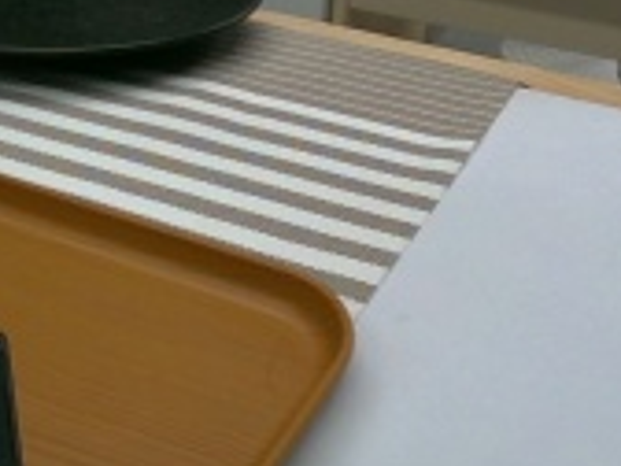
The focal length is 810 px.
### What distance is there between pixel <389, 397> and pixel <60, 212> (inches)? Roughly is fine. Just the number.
5

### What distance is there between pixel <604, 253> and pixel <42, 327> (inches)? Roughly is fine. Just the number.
8

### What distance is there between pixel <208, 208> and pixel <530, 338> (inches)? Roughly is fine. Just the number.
5

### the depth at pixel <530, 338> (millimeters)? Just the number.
249

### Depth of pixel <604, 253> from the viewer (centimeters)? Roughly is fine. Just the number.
30

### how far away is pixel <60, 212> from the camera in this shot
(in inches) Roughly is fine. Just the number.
11

